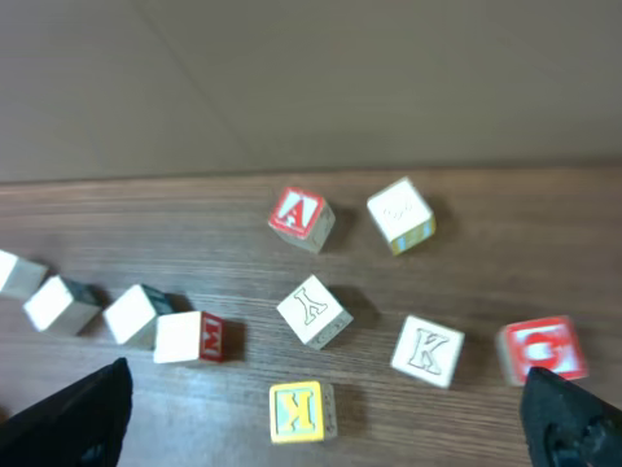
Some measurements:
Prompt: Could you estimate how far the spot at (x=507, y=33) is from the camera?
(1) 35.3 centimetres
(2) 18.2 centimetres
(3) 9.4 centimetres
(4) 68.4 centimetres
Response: (2)

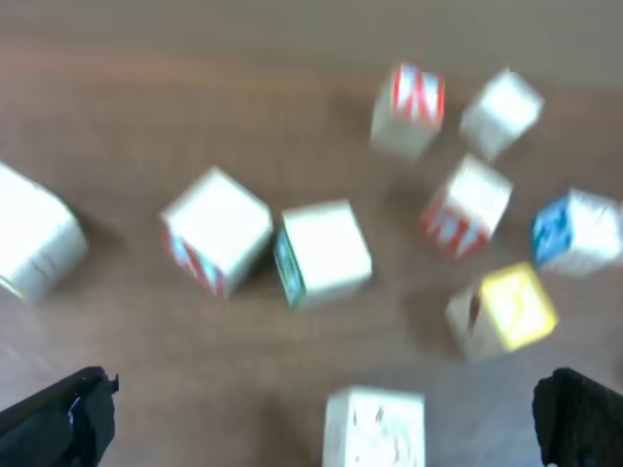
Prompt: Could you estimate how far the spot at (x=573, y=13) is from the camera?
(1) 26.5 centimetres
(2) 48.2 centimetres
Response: (1)

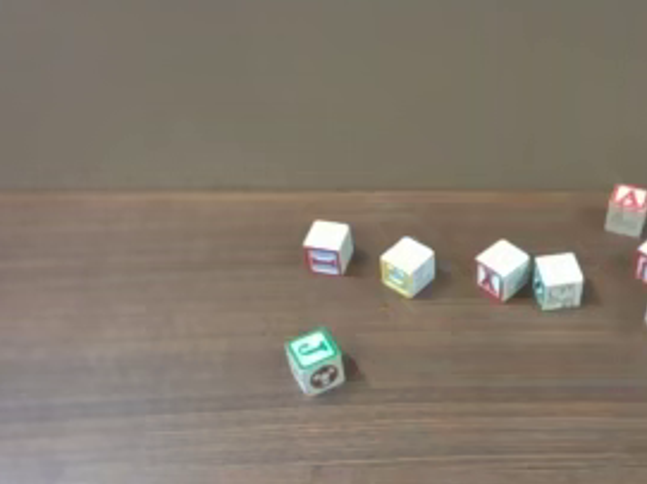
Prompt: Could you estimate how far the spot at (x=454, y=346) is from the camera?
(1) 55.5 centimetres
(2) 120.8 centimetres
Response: (1)

